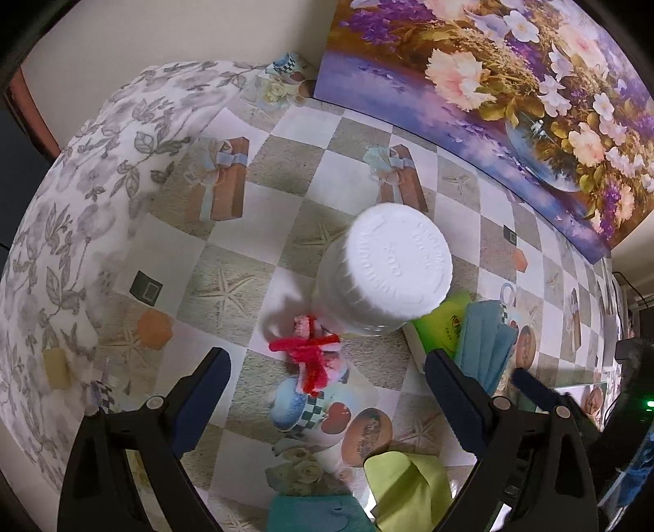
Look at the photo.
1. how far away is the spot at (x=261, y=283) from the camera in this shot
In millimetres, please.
~188 millimeters
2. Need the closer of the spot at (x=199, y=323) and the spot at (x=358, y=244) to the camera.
the spot at (x=358, y=244)
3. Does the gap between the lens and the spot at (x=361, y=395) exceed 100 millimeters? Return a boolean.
true
